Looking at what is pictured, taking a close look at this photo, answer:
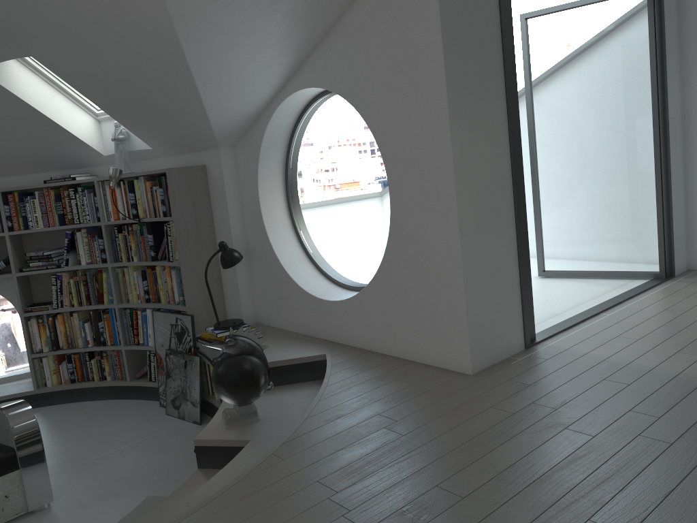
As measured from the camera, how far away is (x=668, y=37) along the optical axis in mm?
4880

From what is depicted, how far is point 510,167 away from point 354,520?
2210 mm

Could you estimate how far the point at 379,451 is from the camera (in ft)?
8.53

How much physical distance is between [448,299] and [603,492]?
143 centimetres

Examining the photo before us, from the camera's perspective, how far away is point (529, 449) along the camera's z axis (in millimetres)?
2474

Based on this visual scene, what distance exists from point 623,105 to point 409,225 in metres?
24.3

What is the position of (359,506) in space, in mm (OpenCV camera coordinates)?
(38, 958, 2200)

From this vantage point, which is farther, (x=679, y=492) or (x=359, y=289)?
(x=359, y=289)

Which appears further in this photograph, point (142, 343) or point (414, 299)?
point (142, 343)

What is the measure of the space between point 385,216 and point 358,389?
2038cm

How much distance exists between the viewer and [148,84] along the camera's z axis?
4.05 metres

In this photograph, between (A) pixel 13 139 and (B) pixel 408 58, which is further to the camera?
(A) pixel 13 139

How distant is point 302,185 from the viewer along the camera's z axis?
32290 millimetres

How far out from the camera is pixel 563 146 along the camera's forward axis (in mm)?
25556

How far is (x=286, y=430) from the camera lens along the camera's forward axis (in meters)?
3.33

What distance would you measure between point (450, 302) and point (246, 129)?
7.28 ft

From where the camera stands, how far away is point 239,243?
16.2 ft

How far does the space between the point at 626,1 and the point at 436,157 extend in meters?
37.0

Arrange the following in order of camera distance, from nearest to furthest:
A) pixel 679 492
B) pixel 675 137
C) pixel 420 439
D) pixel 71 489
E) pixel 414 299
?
1. pixel 679 492
2. pixel 420 439
3. pixel 414 299
4. pixel 71 489
5. pixel 675 137

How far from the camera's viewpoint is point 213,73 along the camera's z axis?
373 centimetres

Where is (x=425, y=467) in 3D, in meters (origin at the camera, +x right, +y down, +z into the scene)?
(0.31, 0.90, 2.42)

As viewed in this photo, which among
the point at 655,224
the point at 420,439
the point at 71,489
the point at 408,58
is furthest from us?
the point at 655,224

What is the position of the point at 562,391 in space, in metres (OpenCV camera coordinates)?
(1.07, 0.74, 3.01)
